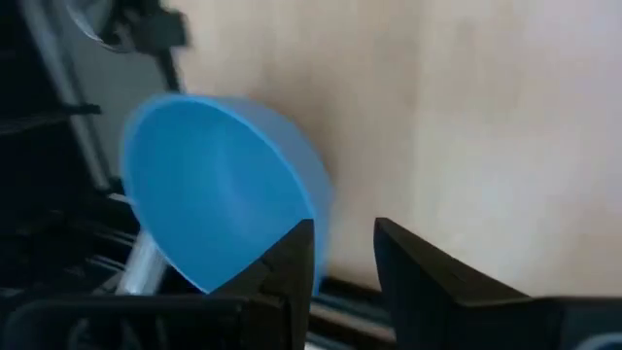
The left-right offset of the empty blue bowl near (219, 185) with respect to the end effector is 9.0 cm to the left.
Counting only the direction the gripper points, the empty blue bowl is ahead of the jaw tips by 15.6 cm.
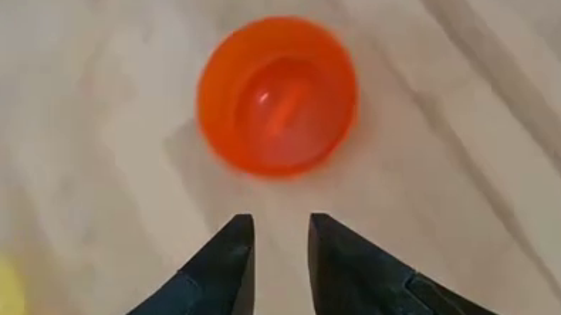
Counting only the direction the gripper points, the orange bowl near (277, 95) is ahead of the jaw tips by 27.3 cm.
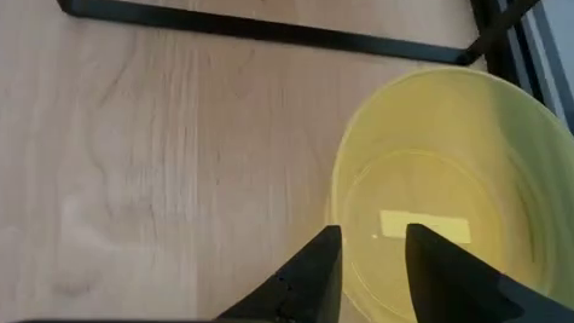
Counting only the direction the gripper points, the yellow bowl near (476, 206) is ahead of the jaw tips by 7.0 cm.
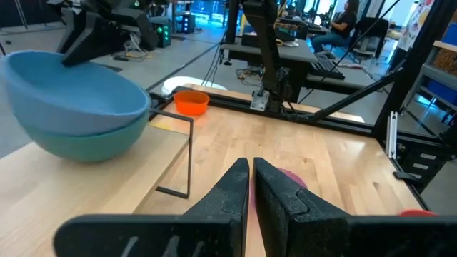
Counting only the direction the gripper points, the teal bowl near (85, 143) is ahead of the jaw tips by 13.2 cm.
